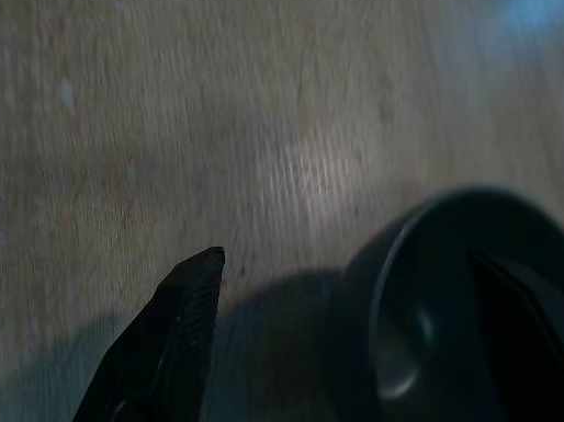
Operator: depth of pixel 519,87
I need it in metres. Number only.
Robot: 0.216
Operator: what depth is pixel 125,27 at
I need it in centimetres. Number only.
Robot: 14.8
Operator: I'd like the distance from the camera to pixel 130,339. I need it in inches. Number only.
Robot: 2.9
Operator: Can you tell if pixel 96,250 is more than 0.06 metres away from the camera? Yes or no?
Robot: Yes
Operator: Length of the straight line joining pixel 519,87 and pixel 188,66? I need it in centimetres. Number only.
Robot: 16.4
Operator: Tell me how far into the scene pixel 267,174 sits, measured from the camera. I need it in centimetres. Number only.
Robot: 15.2
